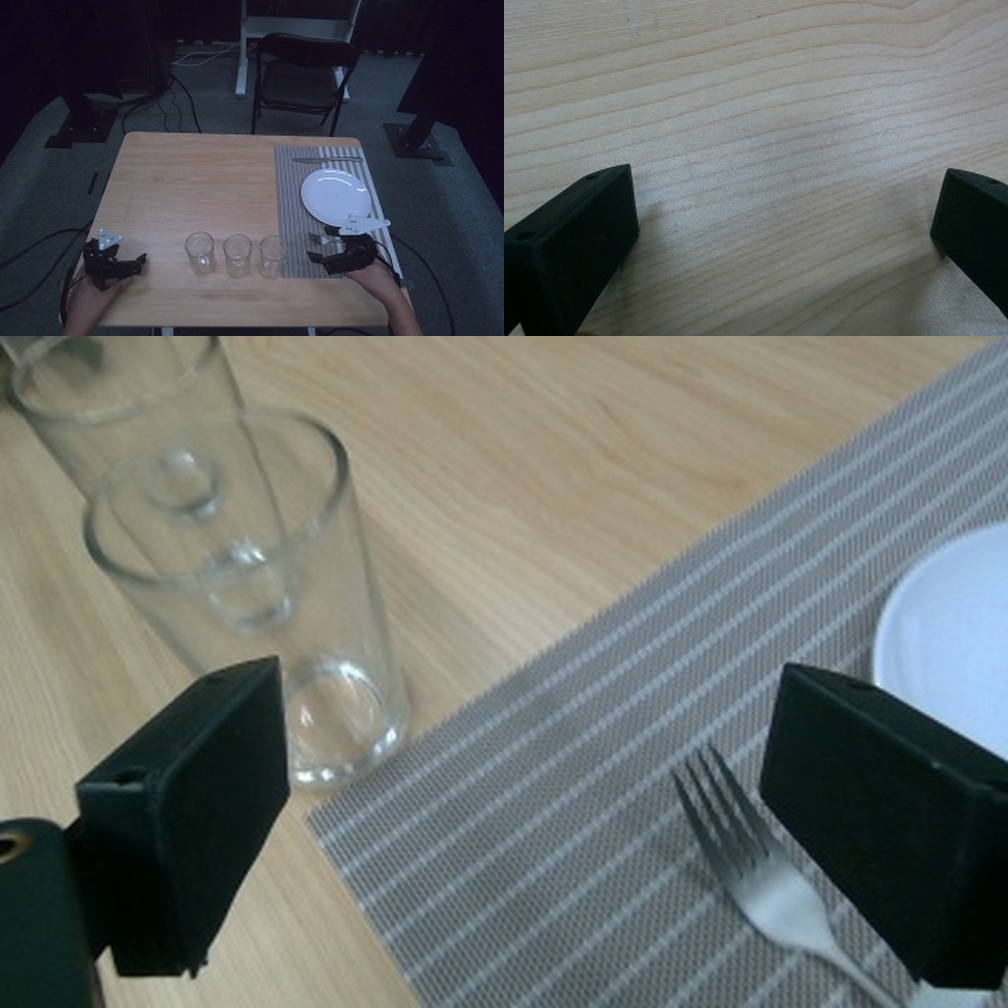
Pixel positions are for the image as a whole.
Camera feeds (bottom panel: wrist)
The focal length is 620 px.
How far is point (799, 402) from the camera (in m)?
0.322
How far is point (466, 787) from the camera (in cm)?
21.3
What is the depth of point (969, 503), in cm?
27.0
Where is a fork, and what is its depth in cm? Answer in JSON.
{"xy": [756, 875], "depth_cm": 18.6}
